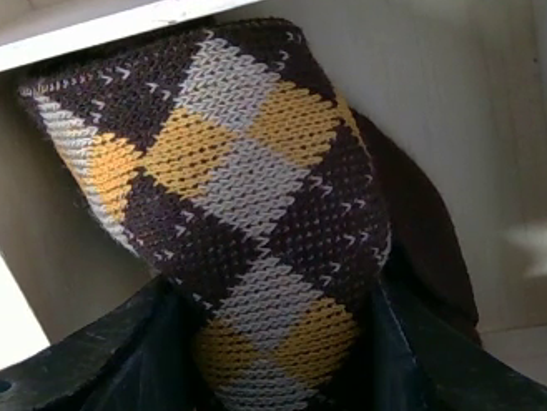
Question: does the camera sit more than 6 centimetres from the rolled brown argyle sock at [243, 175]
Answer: Yep

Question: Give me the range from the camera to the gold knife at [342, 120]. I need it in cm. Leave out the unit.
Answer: Not in view

